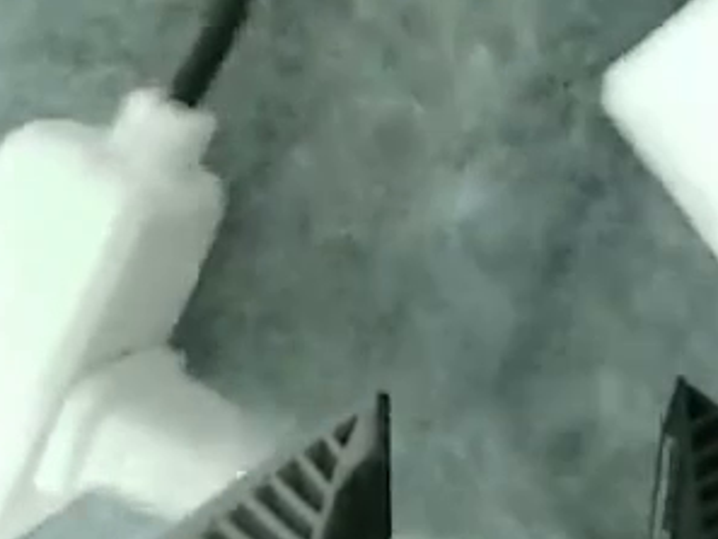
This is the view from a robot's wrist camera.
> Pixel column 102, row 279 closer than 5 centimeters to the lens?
nope
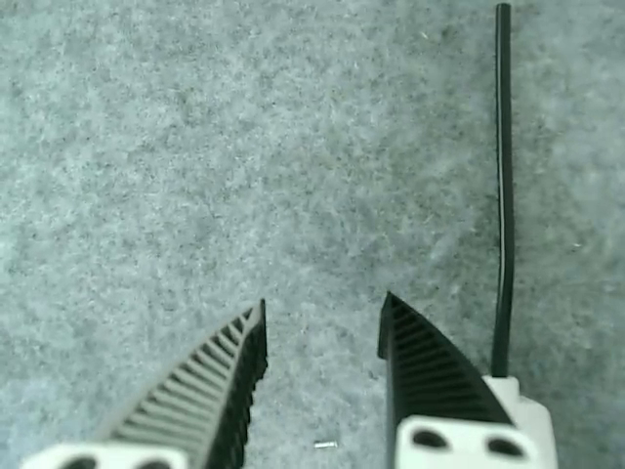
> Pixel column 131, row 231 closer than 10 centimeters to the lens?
nope
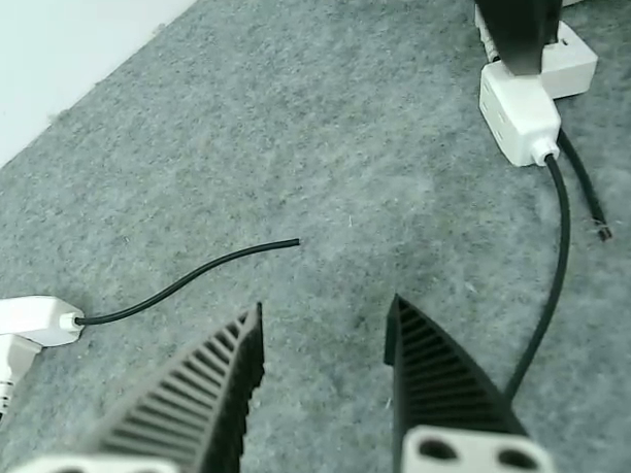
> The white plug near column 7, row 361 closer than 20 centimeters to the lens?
nope
